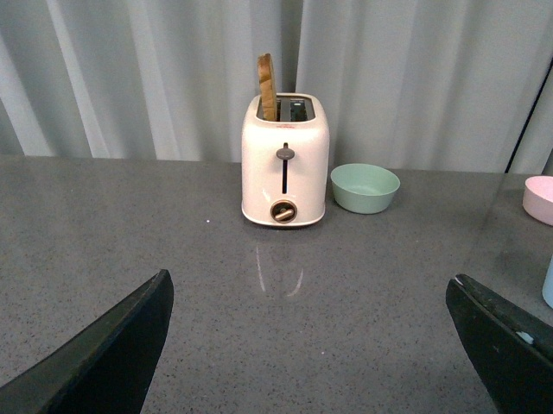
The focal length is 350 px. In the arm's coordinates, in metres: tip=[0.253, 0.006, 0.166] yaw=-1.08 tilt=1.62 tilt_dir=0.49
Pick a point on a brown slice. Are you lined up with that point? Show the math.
Brown slice: at (265, 72)
Going straight down, the gripper lands: below the picture
Offset right in the picture ≈ -0.022 m
Offset up in the picture ≈ 0.447 m
Picture right, in the arm's axes = (cos(yaw), sin(yaw)) = (cos(-1.08), sin(-1.08)) = (0.471, -0.882)
Picture up, in the arm's axes = (-sin(yaw), cos(yaw)) = (0.882, 0.471)
Move = offset right · picture right + offset up · picture up = -0.022 · (0.471, -0.882) + 0.447 · (0.882, 0.471) = (0.384, 0.230) m
New position = tip + move = (0.253, 0.006) + (0.384, 0.230) = (0.637, 0.236) m
Distance to move = √(0.384² + 0.230²) = 0.448 m
Lined up (within 0.02 m)? 0.448 ≥ 0.02, so no
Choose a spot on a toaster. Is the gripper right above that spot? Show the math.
Toaster: at (285, 151)
Going straight down, the gripper lands: below the picture
Offset right in the picture ≈ 0.007 m
Offset up in the picture ≈ 0.359 m
Picture right, in the arm's axes = (cos(yaw), sin(yaw)) = (cos(-1.08), sin(-1.08)) = (0.471, -0.882)
Picture up, in the arm's axes = (-sin(yaw), cos(yaw)) = (0.882, 0.471)
Move = offset right · picture right + offset up · picture up = 0.007 · (0.471, -0.882) + 0.359 · (0.882, 0.471) = (0.320, 0.163) m
New position = tip + move = (0.253, 0.006) + (0.320, 0.163) = (0.573, 0.169) m
Distance to move = √(0.320² + 0.163²) = 0.359 m
Lined up (within 0.02 m)? 0.359 ≥ 0.02, so no
